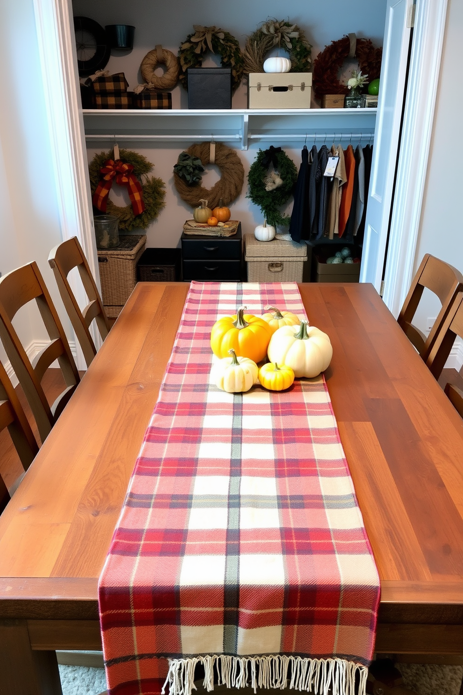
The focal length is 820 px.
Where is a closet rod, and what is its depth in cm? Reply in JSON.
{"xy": [164, 137], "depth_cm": 468.7}
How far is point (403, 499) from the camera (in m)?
2.286
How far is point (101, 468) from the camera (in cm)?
235.2
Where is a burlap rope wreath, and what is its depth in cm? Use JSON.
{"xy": [222, 185], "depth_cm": 479.9}
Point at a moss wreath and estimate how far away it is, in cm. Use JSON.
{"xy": [147, 188], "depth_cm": 480.5}
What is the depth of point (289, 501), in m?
2.261
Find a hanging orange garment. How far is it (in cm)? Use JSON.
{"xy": [347, 189], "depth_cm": 454.7}
